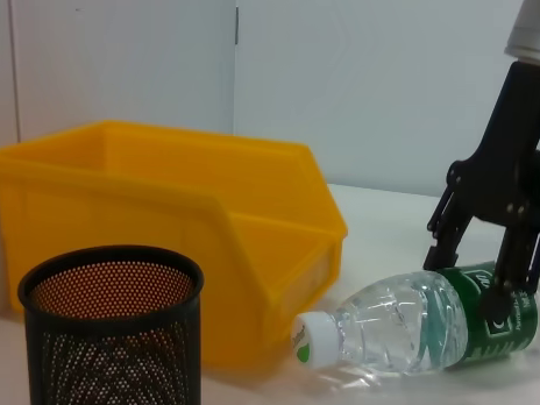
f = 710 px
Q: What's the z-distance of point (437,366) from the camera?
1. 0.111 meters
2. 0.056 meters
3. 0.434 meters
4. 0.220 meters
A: 3.
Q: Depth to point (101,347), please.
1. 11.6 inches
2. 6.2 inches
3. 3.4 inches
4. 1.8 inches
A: 1.
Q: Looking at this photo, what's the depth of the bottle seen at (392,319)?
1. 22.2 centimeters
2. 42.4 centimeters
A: 2.
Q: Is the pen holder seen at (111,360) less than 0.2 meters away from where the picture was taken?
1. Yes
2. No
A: 2.
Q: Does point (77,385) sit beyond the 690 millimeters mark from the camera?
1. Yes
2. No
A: 2.
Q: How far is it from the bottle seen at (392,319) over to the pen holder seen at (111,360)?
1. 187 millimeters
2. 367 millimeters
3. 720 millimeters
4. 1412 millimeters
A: 1.
